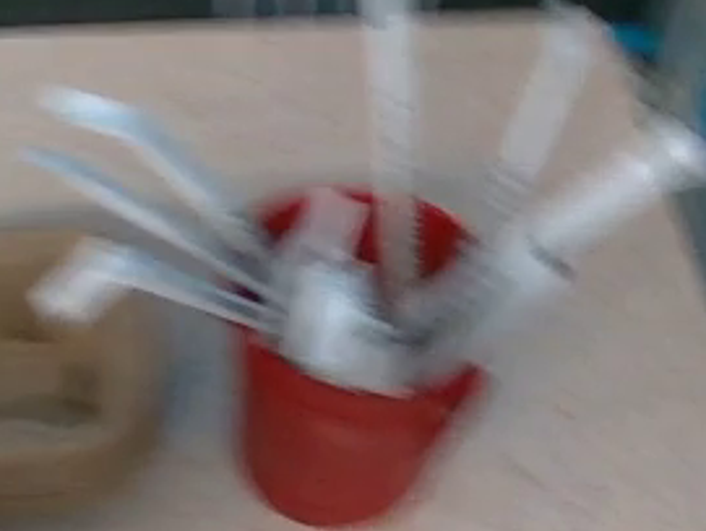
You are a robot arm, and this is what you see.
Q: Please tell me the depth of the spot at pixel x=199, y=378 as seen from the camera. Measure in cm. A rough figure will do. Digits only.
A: 47
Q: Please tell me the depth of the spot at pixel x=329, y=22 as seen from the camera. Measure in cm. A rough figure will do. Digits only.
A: 63
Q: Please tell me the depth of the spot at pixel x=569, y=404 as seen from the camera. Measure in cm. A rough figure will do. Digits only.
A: 48
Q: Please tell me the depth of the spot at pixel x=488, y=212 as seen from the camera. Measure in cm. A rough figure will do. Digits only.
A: 55
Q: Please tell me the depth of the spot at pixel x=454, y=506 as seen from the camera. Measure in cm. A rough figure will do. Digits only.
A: 44
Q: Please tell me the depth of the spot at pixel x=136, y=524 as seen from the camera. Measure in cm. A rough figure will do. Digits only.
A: 42
